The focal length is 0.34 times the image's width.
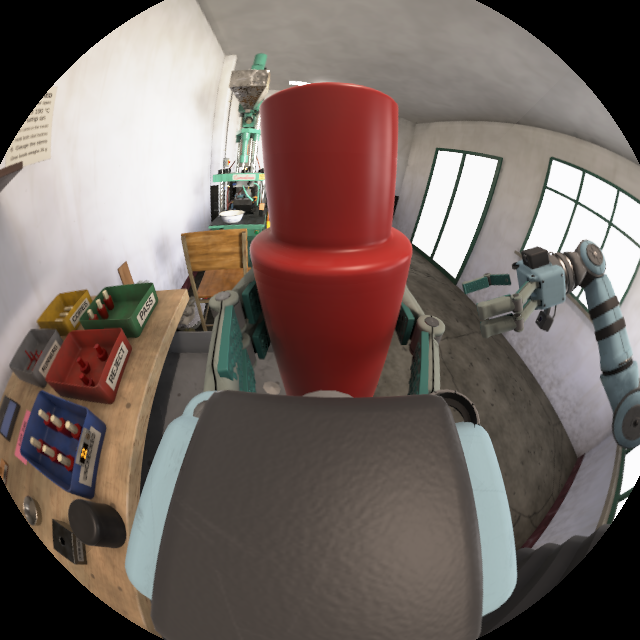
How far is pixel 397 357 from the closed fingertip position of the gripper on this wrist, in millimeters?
1716

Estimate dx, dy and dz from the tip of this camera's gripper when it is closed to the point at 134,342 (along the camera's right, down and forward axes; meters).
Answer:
(-0.429, 0.064, 0.226)

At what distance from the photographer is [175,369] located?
1.629ft

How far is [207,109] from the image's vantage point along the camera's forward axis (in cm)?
136.0

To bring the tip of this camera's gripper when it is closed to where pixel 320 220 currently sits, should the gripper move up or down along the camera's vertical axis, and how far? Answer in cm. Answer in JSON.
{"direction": "up", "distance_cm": 1.9}

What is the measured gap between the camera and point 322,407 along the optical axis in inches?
0.87

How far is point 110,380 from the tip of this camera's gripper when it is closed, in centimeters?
42.2

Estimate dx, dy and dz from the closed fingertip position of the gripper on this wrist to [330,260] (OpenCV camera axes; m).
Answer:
(-0.003, -0.006, -0.063)

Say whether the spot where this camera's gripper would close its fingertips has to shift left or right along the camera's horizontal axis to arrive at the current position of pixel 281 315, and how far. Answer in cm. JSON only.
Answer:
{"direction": "left", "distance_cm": 2.3}

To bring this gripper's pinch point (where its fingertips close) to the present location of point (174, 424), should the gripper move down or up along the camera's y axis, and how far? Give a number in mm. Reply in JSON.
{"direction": "down", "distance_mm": 38}

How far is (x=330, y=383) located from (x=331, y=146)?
0.338 ft

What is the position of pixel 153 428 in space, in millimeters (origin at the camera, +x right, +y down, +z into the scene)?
(-398, 259, 357)

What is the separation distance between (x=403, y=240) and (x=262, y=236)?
0.209 ft

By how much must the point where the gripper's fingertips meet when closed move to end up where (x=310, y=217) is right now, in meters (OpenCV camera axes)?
(-0.010, -0.021, -0.067)

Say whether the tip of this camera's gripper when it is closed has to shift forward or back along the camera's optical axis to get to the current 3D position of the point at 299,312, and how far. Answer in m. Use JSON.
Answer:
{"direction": "back", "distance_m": 0.052}

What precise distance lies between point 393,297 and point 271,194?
6.2cm

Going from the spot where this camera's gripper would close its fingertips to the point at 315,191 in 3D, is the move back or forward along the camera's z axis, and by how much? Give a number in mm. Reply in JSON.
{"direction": "back", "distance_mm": 73}

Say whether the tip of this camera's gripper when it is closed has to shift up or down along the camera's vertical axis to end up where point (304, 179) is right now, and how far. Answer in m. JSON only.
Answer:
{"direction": "up", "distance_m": 0.031}

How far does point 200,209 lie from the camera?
2.096 meters

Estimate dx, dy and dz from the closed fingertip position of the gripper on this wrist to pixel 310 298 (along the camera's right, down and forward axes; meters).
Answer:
(-0.010, 0.006, -0.058)
